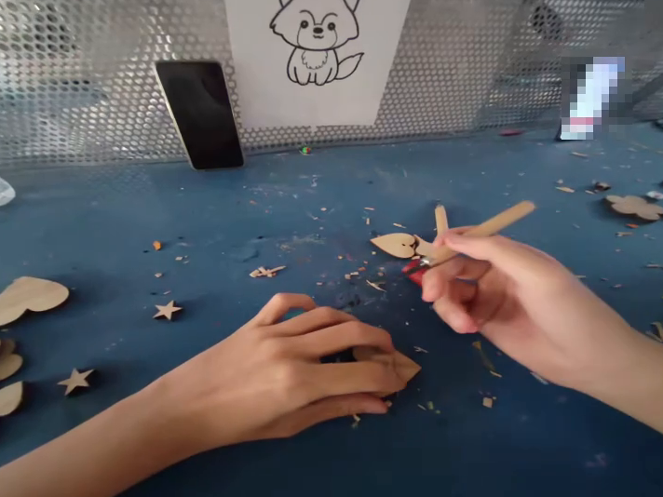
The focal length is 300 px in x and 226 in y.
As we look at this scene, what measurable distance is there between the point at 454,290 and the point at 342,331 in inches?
3.41

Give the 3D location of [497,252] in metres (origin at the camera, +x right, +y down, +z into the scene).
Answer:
(0.096, 0.003, 0.177)

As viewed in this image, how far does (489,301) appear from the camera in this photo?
0.705 feet

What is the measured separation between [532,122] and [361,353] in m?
0.75

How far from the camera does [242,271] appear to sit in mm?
288

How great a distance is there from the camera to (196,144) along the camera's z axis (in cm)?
38.7

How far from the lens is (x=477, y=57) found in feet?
1.45

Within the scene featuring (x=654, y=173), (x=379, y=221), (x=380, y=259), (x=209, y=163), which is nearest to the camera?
(x=380, y=259)

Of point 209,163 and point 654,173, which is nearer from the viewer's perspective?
point 209,163

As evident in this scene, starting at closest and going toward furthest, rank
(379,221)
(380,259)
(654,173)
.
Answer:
(380,259) → (379,221) → (654,173)

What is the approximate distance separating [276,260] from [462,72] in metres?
0.48

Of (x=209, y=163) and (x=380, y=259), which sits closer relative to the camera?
(x=380, y=259)

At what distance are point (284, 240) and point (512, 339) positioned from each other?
0.23 m

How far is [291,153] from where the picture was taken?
19.06 inches

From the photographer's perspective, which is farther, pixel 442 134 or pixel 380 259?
pixel 442 134

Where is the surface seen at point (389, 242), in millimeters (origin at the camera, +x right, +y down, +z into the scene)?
(64, -9, 330)

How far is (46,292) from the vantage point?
0.24 metres

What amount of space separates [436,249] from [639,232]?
0.35 m

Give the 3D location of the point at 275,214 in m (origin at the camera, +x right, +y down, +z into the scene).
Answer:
(-0.070, -0.056, 0.358)

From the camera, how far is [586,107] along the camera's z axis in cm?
54.3

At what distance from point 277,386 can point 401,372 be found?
3.76 inches

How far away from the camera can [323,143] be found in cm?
49.6

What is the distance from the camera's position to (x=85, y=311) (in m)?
0.25
